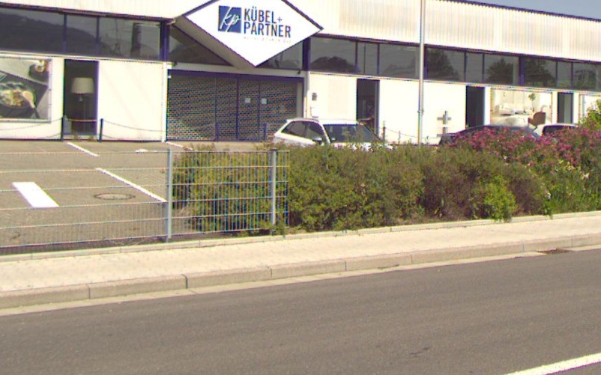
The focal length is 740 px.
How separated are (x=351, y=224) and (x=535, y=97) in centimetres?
2838

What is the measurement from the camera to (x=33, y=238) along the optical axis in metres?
9.26

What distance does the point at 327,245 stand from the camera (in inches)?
378

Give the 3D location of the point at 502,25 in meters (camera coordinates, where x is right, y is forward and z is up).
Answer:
(9.70, 34.39, 7.41)

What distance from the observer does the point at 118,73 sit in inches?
1060

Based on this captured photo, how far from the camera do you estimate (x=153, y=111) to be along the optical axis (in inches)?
1087

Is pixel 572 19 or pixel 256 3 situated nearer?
pixel 256 3

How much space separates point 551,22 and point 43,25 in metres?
25.1

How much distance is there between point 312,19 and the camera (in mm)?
28669

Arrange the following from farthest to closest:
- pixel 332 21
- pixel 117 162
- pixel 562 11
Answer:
pixel 562 11
pixel 332 21
pixel 117 162

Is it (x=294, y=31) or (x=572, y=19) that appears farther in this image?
(x=572, y=19)

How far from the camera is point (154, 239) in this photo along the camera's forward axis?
932cm

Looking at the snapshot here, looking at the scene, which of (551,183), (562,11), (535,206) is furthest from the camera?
(562,11)

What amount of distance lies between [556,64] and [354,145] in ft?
111

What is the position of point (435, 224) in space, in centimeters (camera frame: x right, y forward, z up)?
(209, 1135, -54)

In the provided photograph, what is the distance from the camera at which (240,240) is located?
968cm

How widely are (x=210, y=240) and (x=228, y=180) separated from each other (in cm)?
150

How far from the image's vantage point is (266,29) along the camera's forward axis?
27.8 meters

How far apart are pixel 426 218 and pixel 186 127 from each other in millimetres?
18932

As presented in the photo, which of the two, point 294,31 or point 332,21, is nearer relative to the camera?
point 294,31

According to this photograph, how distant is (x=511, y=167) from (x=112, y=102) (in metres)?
17.9

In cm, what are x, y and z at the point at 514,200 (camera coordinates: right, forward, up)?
(368, 1256, -21)

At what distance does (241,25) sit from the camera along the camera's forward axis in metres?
27.2
